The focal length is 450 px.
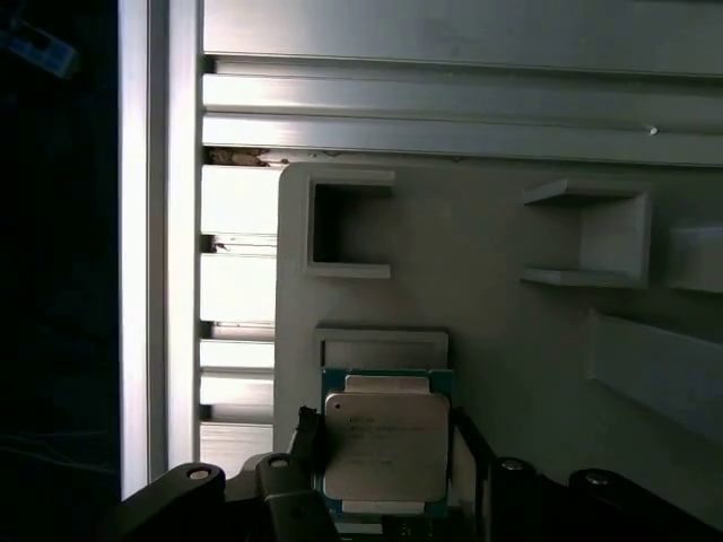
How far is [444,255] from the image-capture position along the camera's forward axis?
19.9 centimetres

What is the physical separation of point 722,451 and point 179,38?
1.027 ft

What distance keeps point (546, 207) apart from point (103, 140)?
107.7 cm

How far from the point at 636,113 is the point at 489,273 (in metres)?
0.100

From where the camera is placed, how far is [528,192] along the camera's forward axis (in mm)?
193

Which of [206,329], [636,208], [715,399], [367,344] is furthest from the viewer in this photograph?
[206,329]

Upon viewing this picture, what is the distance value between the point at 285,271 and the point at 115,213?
97.7 cm

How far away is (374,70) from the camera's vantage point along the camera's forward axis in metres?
0.200

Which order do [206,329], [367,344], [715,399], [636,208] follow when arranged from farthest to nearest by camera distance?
[206,329] → [367,344] → [636,208] → [715,399]

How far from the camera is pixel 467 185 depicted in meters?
0.197

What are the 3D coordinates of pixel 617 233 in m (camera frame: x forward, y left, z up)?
(0.172, -0.100, 0.018)

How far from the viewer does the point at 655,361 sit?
0.160 metres

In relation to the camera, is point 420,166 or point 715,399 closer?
point 715,399

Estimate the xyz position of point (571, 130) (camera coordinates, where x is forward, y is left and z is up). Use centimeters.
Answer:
(20.2, -9.6, 6.8)

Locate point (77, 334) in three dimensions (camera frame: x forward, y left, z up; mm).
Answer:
(1039, 660, -130)

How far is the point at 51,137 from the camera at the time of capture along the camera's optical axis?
39.29 inches

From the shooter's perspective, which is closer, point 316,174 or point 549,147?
point 316,174

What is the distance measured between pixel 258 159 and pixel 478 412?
6.06 inches

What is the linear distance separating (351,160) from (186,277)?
93mm

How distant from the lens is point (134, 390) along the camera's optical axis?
20.8cm

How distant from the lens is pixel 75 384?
105.1 cm

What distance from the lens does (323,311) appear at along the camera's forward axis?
200 mm

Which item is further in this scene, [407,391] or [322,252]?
[322,252]
